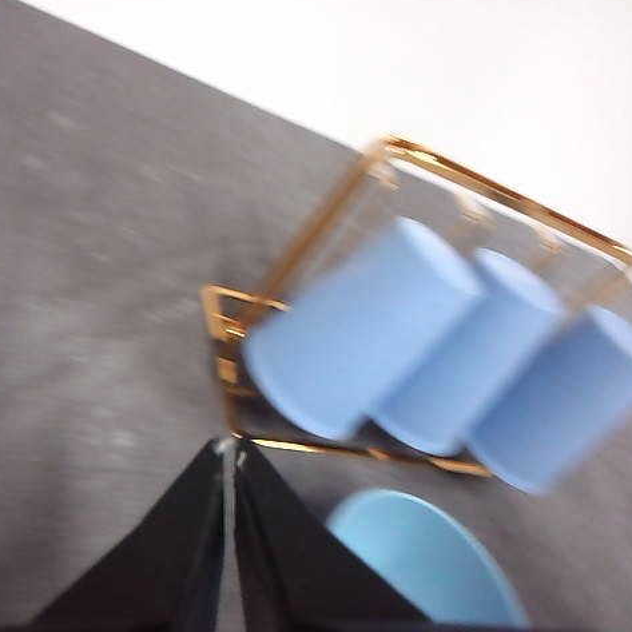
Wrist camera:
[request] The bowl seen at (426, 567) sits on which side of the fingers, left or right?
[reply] Right.
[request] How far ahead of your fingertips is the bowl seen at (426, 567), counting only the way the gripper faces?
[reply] Approximately 6.0 inches.
